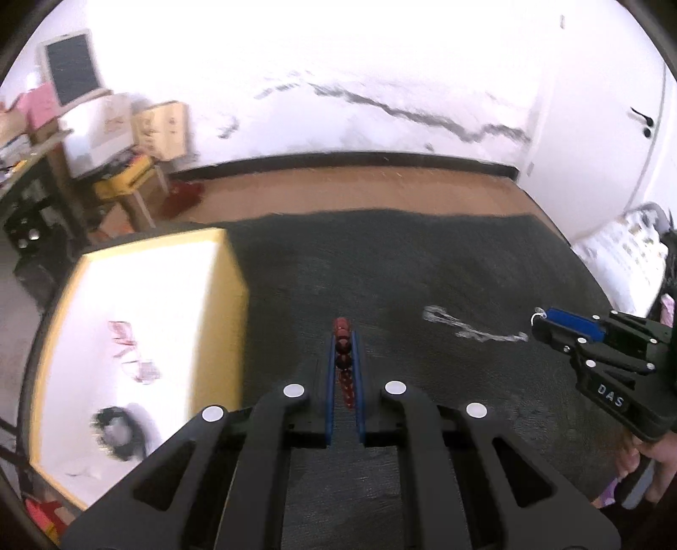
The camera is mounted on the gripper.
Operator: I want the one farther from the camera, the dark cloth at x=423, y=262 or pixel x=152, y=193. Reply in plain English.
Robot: In this photo, of the dark cloth at x=423, y=262 and pixel x=152, y=193, the more distant one is pixel x=152, y=193.
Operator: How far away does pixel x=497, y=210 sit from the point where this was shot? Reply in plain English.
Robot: The range from the camera to pixel x=497, y=210 is 1294 millimetres.
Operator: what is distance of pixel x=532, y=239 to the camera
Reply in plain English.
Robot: The camera sees pixel x=532, y=239 at a depth of 429 millimetres.
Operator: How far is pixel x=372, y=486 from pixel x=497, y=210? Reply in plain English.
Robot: Between pixel x=372, y=486 and pixel x=497, y=210, the distance is 1546 millimetres.
